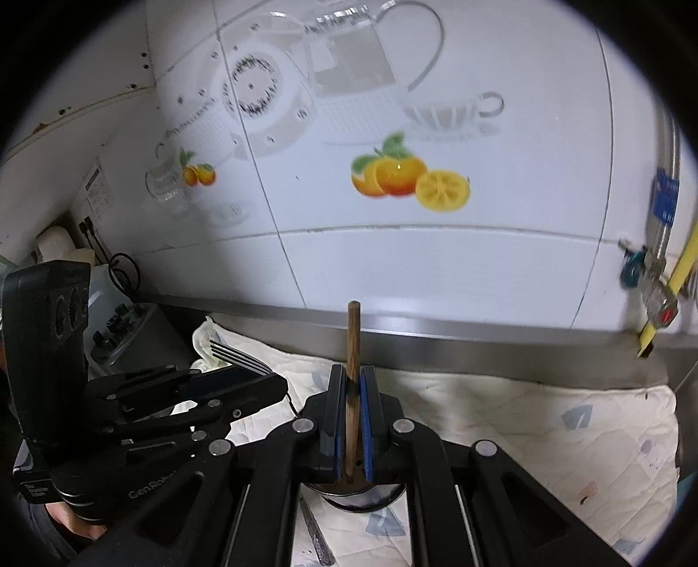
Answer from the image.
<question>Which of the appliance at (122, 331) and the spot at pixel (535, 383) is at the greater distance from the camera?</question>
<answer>The farther one is the appliance at (122, 331).</answer>
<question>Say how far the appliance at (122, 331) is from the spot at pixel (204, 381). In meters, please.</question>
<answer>It comes to 0.342 m.</answer>
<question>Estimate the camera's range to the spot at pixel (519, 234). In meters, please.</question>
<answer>Around 0.195 m.</answer>
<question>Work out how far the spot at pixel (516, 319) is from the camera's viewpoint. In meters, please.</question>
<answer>The spot at pixel (516, 319) sits about 0.249 m away.</answer>
